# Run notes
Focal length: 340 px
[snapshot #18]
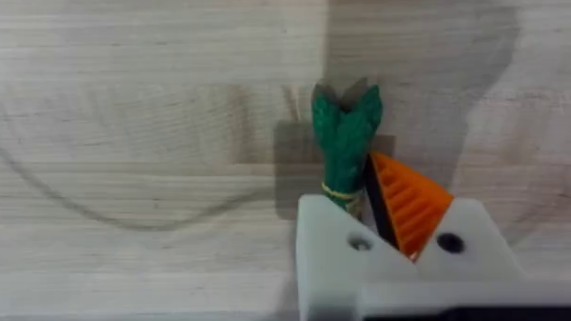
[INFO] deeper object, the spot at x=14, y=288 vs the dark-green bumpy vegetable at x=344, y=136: spot at x=14, y=288
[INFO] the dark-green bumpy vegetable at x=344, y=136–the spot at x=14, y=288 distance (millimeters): 248
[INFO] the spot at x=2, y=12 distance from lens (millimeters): 163
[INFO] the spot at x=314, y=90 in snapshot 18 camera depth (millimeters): 183
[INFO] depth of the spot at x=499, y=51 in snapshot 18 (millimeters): 177
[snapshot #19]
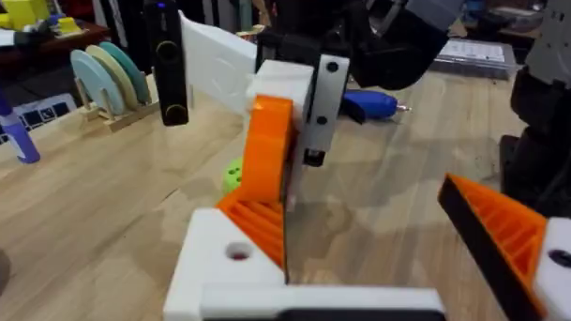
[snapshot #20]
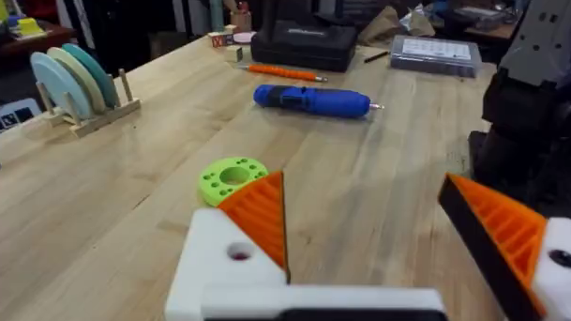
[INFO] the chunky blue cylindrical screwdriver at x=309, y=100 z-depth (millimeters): 591
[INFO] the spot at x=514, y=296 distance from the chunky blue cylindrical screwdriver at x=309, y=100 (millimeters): 482
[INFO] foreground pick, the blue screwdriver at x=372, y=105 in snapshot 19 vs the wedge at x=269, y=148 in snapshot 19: wedge
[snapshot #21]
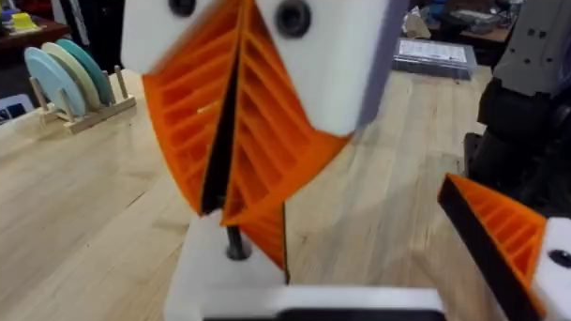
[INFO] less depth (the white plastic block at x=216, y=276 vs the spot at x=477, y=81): white plastic block at x=216, y=276
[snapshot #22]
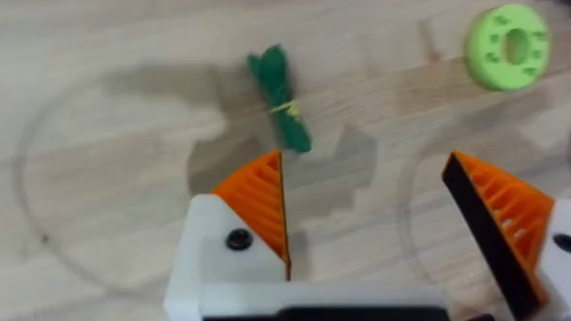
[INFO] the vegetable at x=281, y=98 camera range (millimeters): 318
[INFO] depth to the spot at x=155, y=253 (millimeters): 314
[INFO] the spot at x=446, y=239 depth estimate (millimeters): 388
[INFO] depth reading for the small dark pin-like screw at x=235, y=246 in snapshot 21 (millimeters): 160
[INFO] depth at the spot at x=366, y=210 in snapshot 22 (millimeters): 363
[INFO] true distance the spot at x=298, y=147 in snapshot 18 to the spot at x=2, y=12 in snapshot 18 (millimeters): 159
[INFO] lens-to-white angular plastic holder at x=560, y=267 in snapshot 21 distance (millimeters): 135
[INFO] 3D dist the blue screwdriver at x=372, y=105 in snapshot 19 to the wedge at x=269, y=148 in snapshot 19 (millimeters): 445
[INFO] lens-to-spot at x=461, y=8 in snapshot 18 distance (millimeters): 168
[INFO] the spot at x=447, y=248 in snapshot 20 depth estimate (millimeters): 372
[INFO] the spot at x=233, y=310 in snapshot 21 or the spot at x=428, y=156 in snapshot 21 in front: spot at x=233, y=310 in snapshot 21
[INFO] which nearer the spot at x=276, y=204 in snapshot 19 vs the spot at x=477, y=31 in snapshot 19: spot at x=276, y=204 in snapshot 19
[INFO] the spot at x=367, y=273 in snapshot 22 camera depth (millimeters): 367
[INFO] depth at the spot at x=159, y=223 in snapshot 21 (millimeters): 387
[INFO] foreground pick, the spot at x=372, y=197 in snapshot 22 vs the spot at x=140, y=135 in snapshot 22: spot at x=140, y=135 in snapshot 22
